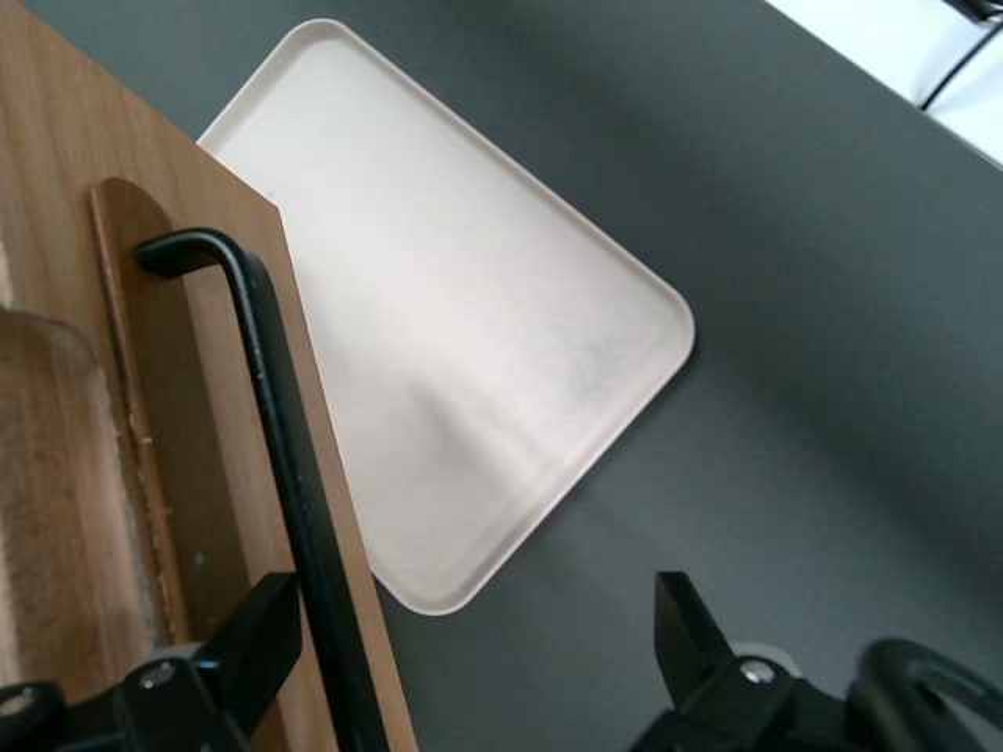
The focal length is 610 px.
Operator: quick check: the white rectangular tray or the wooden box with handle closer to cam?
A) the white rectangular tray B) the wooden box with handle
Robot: B
